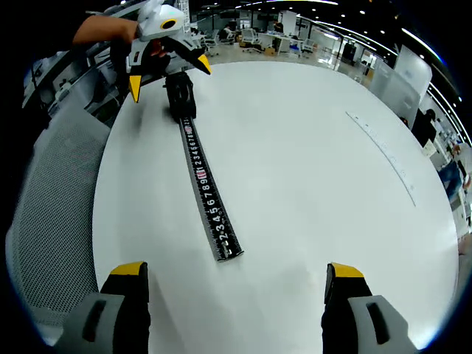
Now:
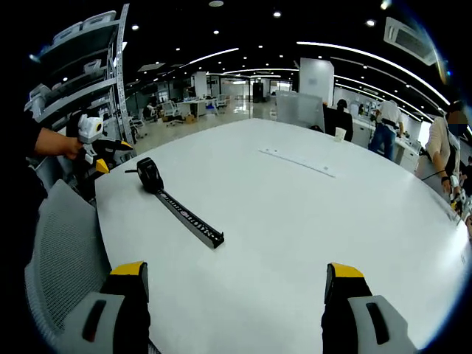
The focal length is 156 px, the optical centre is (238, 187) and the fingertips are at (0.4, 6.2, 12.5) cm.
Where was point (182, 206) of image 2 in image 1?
[204, 159]
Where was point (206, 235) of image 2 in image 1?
[213, 227]
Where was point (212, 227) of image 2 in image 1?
[227, 216]
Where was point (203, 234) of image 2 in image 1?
[211, 225]
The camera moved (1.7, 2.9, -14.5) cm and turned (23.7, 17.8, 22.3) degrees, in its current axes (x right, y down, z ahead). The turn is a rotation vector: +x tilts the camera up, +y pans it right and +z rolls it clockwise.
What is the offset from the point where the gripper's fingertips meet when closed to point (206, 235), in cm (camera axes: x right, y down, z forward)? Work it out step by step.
In image 1: (213, 227)
Lens distortion: small
With the camera's turn undone = (213, 227) rotated by (-23.7, -17.8, -22.3) degrees = (186, 339)
Shift in y = 339 - 235 = 104 px
Pixels from centre = 339 - 187 = 152 px
Depth = (focal length * move down - pixels from centre * move ahead) / shift = (156 * 2.9 - 152 * (-14.5)) / 104 = (452.4 - (-2204)) / 104 = 2656.4 / 104 = 25.5 cm
Right of the camera ≈ -5.4 cm
Down from the camera ≈ 8.2 cm
From the fingertips = (right, down, depth) - fingertips = (-5.4, 8.2, 25.5) - (0.4, 6.2, 12.5) = (-5.8, 2.0, 13.0) cm
Between the fingers? no
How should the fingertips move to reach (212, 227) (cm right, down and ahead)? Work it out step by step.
In image 1: (227, 216)
Lens distortion: small
With the camera's turn undone = (227, 216) rotated by (-23.7, -17.8, -22.3) degrees = (199, 311)
Shift in y = 311 - 227 = 84 px
Pixels from centre = 311 - 187 = 124 px
Depth = (focal length * move down - pixels from centre * move ahead) / shift = (156 * 2.9 - 124 * (-14.5)) / 84 = (452.4 - (-1798)) / 84 = 2250.4 / 84 = 26.8 cm
Right of the camera ≈ -4.6 cm
Down from the camera ≈ 7.1 cm
From the fingertips = (right, down, depth) - fingertips = (-4.6, 7.1, 26.8) - (0.4, 6.2, 12.5) = (-5.0, 0.9, 14.3) cm
Between the fingers? no
